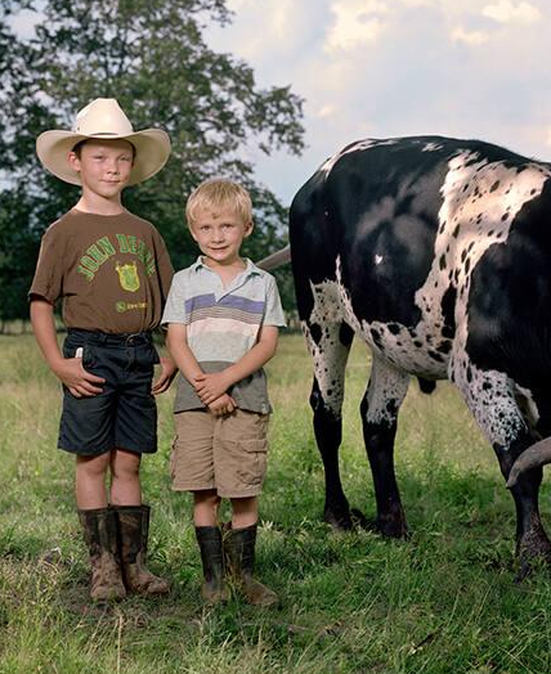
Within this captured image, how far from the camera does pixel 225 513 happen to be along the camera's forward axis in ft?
20.3

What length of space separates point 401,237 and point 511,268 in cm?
88

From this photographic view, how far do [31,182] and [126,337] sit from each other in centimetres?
2136

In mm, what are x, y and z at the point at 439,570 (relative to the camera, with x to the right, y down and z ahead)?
(734, 1045, 4843)

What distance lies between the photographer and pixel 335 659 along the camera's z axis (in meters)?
3.78

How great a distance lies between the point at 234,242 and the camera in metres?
4.32

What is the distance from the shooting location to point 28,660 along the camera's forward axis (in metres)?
3.51

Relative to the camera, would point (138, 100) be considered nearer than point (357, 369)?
No

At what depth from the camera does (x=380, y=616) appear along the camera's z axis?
168 inches

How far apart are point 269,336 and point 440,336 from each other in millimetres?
1317

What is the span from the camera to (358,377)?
1358 cm

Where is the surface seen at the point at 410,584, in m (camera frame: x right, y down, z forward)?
(0.58, 1.07, 4.67)

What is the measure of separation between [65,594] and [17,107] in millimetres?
21299

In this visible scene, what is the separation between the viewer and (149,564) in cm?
513

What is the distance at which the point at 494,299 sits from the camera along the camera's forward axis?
492 cm

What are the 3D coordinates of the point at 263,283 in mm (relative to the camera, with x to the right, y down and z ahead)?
(-50, -217, 4388)

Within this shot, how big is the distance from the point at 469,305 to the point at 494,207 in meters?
0.49

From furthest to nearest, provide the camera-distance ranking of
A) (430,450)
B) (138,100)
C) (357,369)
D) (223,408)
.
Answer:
(138,100)
(357,369)
(430,450)
(223,408)

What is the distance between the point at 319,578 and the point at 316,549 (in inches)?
23.5

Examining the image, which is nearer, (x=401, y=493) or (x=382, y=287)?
(x=382, y=287)

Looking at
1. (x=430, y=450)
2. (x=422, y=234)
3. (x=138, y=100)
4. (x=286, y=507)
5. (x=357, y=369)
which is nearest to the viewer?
(x=422, y=234)

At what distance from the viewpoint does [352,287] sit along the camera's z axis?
19.7ft

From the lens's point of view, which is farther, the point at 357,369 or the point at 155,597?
the point at 357,369
